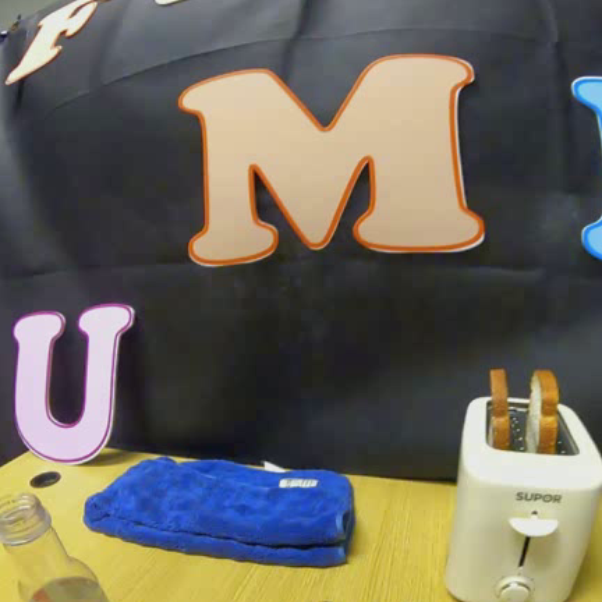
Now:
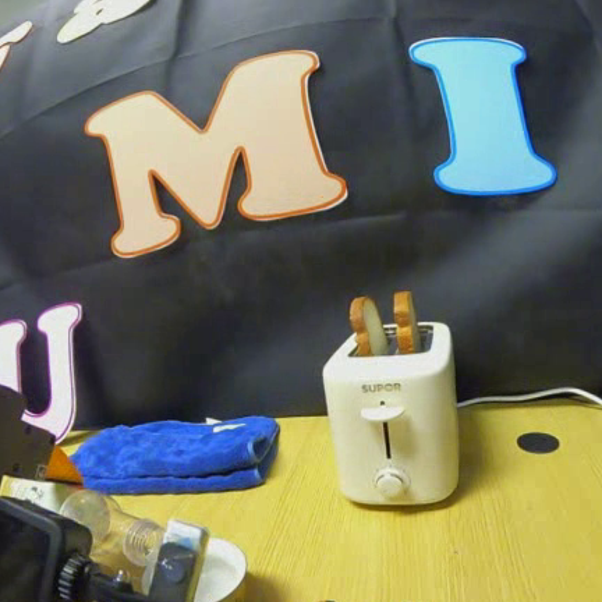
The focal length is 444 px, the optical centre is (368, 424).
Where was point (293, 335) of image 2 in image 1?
[386, 387]
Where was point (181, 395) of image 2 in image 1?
[237, 430]
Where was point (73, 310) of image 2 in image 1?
[124, 312]
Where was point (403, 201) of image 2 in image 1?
[541, 257]
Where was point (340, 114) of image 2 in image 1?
[488, 143]
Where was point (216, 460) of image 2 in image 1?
[294, 531]
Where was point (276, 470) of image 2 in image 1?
[358, 546]
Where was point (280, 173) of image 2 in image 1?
[411, 198]
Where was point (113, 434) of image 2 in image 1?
[158, 468]
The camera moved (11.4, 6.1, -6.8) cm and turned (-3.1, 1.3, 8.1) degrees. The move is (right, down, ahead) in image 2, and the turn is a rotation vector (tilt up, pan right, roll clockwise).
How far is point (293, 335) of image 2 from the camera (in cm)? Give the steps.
In image 1: (386, 387)
Lens distortion: too large to triangulate
Depth ≈ 64.1 cm
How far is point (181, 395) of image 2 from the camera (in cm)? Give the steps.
In image 1: (237, 430)
Lens distortion: too large to triangulate
Depth ≈ 71.7 cm
